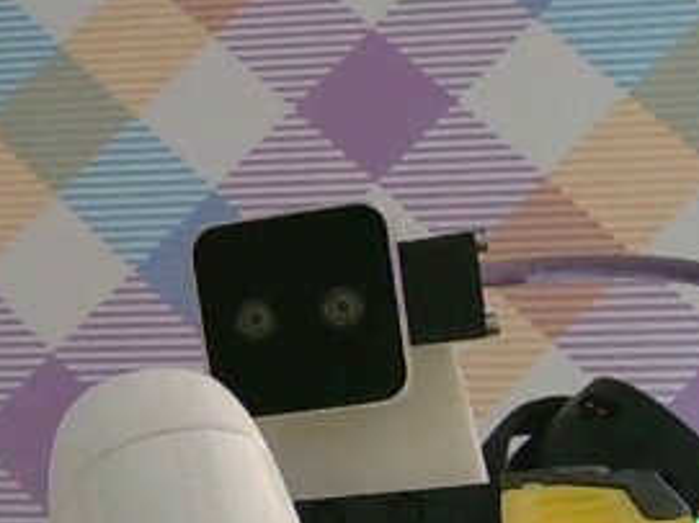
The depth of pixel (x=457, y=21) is 0.811 m.
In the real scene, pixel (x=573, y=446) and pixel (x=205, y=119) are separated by 0.568 m, point to point.
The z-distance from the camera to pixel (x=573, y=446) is 0.278 m.
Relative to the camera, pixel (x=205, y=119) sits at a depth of 0.794 m.
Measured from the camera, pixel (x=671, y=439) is 0.274 m away.
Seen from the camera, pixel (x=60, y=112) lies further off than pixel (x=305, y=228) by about 0.591 m.
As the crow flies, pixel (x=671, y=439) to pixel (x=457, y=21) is 0.584 m.
